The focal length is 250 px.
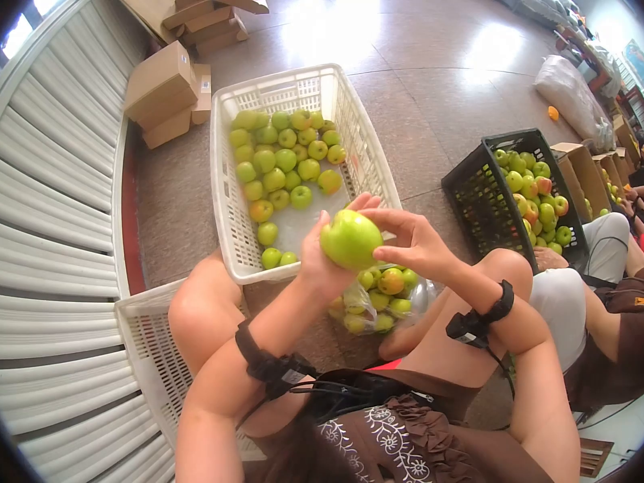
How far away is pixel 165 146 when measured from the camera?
82.6 centimetres

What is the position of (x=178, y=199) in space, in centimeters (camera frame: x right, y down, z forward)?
(-53.2, -15.2, 79.8)

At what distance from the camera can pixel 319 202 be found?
0.752 metres

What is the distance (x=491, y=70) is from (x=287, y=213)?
1477mm

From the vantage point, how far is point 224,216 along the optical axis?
49.5cm

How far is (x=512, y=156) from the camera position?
0.547 meters

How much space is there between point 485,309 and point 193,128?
108.8 cm

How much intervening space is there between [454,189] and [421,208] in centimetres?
14.3

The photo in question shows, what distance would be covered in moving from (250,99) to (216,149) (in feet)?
0.722

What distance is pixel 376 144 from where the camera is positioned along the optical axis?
506mm

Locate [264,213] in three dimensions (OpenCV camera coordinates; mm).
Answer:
(-163, -81, 693)

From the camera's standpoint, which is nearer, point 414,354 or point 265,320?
point 265,320

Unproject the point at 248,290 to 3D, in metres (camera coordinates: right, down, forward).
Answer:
(-0.229, 0.154, 0.736)

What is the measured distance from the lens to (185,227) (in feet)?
2.565

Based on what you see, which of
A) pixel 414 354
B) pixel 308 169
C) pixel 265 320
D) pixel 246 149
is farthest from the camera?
pixel 308 169

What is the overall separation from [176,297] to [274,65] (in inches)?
43.97

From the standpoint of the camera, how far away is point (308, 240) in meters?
0.296

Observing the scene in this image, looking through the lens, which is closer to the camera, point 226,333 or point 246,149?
point 226,333

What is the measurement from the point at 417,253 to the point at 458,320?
126 millimetres

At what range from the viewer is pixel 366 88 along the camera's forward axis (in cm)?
85.4

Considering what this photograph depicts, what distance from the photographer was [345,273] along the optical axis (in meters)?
0.301

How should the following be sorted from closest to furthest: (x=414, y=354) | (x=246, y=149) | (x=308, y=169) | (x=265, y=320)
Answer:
(x=265, y=320)
(x=414, y=354)
(x=246, y=149)
(x=308, y=169)
